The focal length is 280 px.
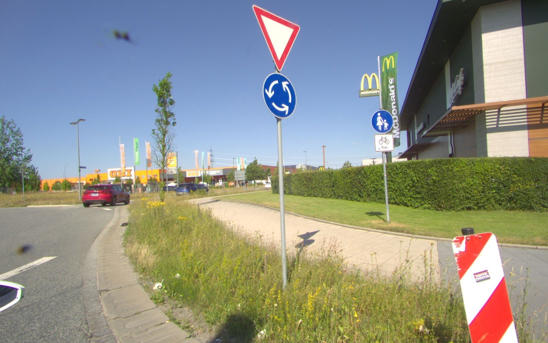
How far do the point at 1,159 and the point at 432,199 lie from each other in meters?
51.4

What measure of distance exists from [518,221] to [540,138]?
8.58 metres

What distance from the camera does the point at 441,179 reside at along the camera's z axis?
9.31 m

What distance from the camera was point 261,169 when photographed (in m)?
44.9

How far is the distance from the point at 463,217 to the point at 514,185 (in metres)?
1.96

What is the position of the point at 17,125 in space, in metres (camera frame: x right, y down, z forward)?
(-35.77, -6.10, 39.50)

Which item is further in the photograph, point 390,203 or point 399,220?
point 390,203

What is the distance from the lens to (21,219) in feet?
37.8

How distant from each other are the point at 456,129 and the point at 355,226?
15.6 metres

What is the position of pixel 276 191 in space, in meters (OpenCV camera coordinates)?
(0.23, 1.71, 24.39)

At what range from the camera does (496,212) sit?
27.7 ft

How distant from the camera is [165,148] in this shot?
44.2 ft

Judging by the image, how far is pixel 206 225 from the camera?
7136 mm

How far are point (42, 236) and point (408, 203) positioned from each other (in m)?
11.7

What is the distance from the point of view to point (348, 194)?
1422 cm

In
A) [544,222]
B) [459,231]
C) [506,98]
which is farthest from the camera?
[506,98]

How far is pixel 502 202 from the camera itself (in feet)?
28.4

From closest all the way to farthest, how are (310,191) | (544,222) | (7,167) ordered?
(544,222)
(310,191)
(7,167)

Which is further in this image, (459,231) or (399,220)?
(399,220)

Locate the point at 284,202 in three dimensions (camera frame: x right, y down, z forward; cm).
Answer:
(52, 153, 1438)

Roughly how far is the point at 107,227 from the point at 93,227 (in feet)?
1.40

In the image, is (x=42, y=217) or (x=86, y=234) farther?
(x=42, y=217)

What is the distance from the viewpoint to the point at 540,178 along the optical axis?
26.7 feet
